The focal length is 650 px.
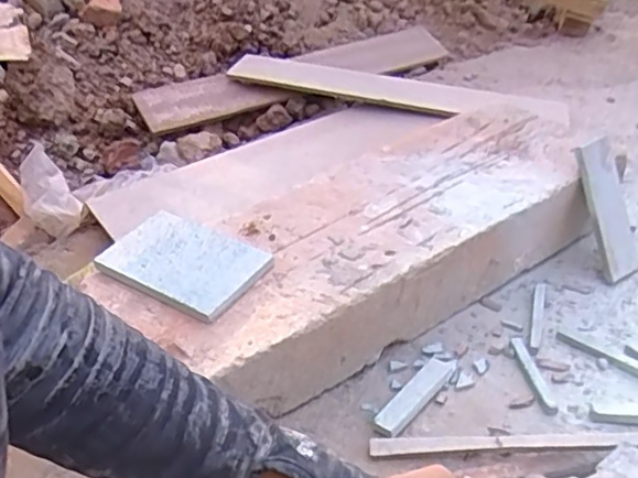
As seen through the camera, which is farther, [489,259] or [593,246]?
[593,246]

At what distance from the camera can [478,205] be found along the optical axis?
0.705m

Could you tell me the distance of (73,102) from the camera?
1.041 m

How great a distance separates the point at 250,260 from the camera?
0.621 meters

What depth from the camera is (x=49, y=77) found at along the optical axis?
3.299ft

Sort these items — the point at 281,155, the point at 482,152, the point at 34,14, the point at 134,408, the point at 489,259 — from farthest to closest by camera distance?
the point at 34,14, the point at 281,155, the point at 482,152, the point at 489,259, the point at 134,408

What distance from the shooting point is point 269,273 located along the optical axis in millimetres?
618

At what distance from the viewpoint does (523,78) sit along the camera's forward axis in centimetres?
128.6

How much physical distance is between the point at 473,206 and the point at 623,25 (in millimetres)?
1004

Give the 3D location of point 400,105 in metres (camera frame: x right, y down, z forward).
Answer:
(0.130, -0.217, 1.095)

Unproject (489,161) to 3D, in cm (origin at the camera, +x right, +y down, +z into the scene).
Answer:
(19.5, -8.8, 78.1)

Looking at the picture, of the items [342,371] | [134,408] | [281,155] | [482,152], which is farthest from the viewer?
[281,155]

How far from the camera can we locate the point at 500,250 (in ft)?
2.322

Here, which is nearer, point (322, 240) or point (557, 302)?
point (322, 240)

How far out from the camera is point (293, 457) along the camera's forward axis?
37.1 centimetres

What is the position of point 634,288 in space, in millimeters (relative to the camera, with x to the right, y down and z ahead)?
(345, 56, 752)

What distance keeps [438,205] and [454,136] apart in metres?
0.170

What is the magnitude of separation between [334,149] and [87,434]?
733mm

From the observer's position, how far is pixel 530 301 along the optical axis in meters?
0.738

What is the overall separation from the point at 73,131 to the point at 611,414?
843 mm

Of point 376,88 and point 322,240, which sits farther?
point 376,88

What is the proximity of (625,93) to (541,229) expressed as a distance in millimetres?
544

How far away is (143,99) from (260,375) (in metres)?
0.691
